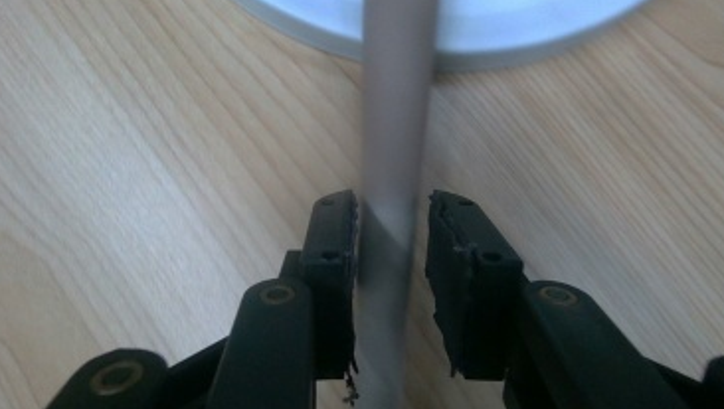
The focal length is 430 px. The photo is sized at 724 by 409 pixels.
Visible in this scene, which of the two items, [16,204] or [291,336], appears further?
[16,204]

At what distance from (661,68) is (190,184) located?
153 mm

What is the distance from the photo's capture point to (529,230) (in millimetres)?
132

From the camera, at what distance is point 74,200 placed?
126 mm

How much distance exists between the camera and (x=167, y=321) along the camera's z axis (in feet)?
0.40

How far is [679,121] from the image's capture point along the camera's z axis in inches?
5.43

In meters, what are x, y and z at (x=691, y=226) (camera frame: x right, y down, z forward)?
(0.101, 0.007, 0.134)

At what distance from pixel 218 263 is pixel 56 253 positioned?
0.158 ft

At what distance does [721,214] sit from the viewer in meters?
0.14

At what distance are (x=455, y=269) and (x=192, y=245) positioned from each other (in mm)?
82

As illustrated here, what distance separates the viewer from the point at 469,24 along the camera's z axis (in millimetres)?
129

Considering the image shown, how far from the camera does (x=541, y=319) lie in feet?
0.21

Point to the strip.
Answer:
[390, 170]

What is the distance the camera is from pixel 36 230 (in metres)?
0.12

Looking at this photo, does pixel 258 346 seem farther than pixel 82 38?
No

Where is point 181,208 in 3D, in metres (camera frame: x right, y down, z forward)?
(-0.054, 0.001, 0.127)

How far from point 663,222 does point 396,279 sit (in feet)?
0.30
